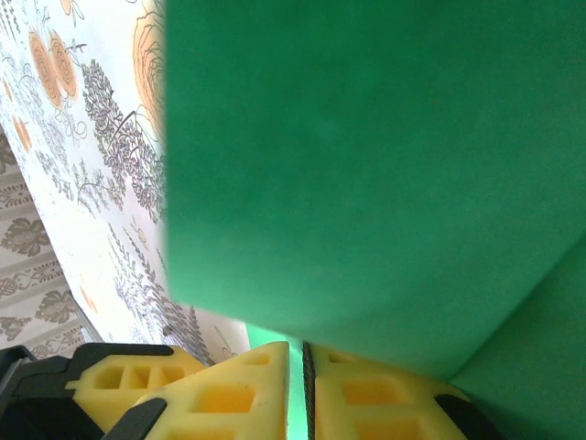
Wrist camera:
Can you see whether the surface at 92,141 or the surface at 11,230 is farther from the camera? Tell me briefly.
Probably the surface at 11,230.
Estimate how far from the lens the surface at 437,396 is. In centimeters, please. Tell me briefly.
The depth is 6.2 centimeters.
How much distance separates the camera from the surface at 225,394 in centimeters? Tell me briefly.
The depth is 7.0 centimeters.
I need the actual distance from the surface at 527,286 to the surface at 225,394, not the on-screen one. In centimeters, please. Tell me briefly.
Just about 5.6 centimeters.
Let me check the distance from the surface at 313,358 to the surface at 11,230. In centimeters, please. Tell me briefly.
I get 67.5 centimeters.
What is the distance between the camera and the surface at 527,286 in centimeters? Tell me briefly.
Approximately 4.9 centimeters.
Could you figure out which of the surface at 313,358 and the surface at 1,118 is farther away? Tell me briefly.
The surface at 1,118 is further.
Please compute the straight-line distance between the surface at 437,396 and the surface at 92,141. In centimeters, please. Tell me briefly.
I'd say 19.0 centimeters.
